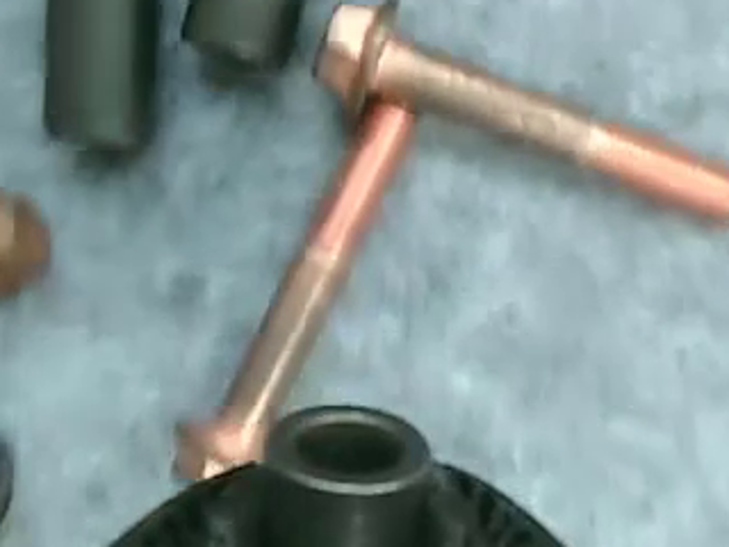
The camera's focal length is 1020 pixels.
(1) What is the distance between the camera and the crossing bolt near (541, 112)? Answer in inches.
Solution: 7 in.
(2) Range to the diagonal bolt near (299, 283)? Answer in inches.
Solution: 7 in.
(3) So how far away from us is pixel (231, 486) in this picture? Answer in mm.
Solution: 121 mm.
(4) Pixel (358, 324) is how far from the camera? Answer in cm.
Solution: 18 cm.
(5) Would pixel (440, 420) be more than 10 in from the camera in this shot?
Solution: No.
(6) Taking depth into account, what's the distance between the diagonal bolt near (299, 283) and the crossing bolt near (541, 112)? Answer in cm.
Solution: 5 cm.
